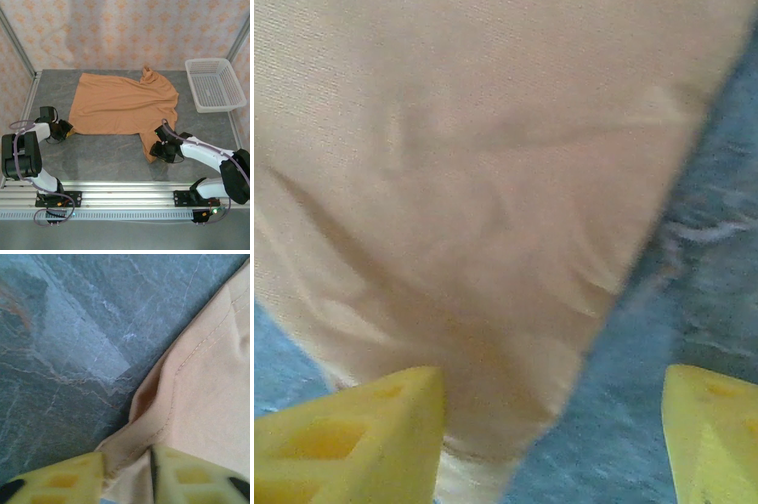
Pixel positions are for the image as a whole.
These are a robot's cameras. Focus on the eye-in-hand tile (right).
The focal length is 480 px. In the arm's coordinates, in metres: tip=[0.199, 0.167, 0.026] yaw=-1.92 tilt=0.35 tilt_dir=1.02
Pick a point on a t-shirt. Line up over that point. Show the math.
T-shirt: at (463, 140)
Spot straight below the gripper: (571, 351)
Offset right in the picture ≈ -0.023 m
Offset up in the picture ≈ 0.045 m
Picture right, in the arm's axes = (cos(yaw), sin(yaw)) = (cos(-1.92), sin(-1.92)) = (-0.342, -0.940)
Picture up, in the arm's axes = (-sin(yaw), cos(yaw)) = (0.940, -0.342)
Move = offset right * picture right + offset up * picture up = -0.023 * (-0.342, -0.940) + 0.045 * (0.940, -0.342) = (0.050, 0.006) m
Target = tip + move = (0.199, 0.167) + (0.050, 0.006) = (0.249, 0.173) m
Length of the move = sqrt(0.050^2 + 0.006^2) = 0.050 m
Lined up before moving (within 0.02 m)? 0.050 >= 0.02, so no
